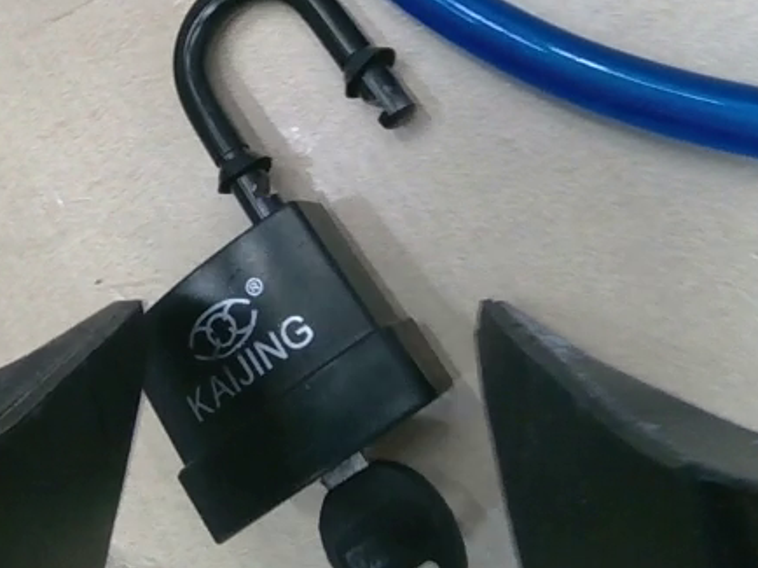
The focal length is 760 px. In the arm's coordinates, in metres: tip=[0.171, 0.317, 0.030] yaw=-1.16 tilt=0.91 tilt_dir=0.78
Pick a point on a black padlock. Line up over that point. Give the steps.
Black padlock: at (292, 369)
Where the gripper would land: (309, 326)
Gap right in the picture: about -0.001 m
Gap up in the picture: about -0.007 m
Picture right, in the arm's axes = (cos(yaw), sin(yaw)) = (cos(-1.16), sin(-1.16)) = (0.399, -0.917)
Picture up, in the arm's axes = (-sin(yaw), cos(yaw)) = (0.917, 0.399)
Move = gap right * picture right + gap up * picture up = -0.001 * (0.399, -0.917) + (-0.007) * (0.917, 0.399) = (-0.007, -0.002) m
New position = tip + move = (0.171, 0.317) + (-0.007, -0.002) = (0.164, 0.315) m
Distance to move = sqrt((-0.007)^2 + (-0.002)^2) = 0.007 m
Lined up before the move (within 0.02 m)? 0.007 < 0.02, so yes
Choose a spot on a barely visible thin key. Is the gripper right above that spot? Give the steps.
Barely visible thin key: at (390, 530)
Where the gripper would land: (309, 326)
Gap right in the picture: about 0.015 m
Gap up in the picture: about -0.038 m
Picture right, in the arm's axes = (cos(yaw), sin(yaw)) = (cos(-1.16), sin(-1.16)) = (0.399, -0.917)
Picture up, in the arm's axes = (-sin(yaw), cos(yaw)) = (0.917, 0.399)
Move = gap right * picture right + gap up * picture up = 0.015 * (0.399, -0.917) + (-0.038) * (0.917, 0.399) = (-0.029, -0.029) m
New position = tip + move = (0.171, 0.317) + (-0.029, -0.029) = (0.142, 0.288) m
Distance to move = sqrt((-0.029)^2 + (-0.029)^2) = 0.041 m
Lined up (within 0.02 m)? 0.041 >= 0.02, so no
